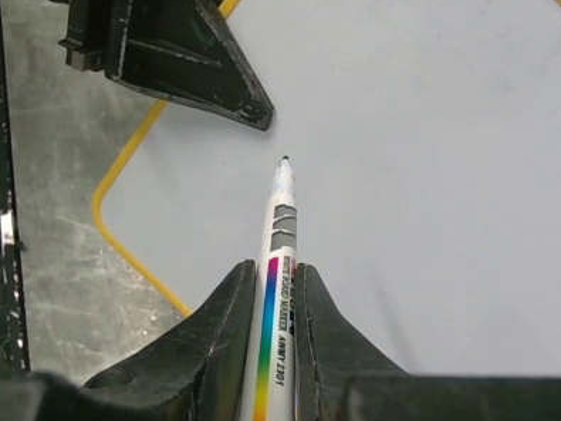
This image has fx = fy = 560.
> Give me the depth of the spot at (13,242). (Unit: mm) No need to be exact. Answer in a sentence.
The spot at (13,242) sits 452 mm from the camera.
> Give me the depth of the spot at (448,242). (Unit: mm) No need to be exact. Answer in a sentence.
The spot at (448,242) sits 295 mm from the camera.
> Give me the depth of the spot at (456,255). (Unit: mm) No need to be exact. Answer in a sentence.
The spot at (456,255) sits 296 mm from the camera.
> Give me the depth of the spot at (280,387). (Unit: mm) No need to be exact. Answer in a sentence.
The spot at (280,387) sits 105 mm from the camera.
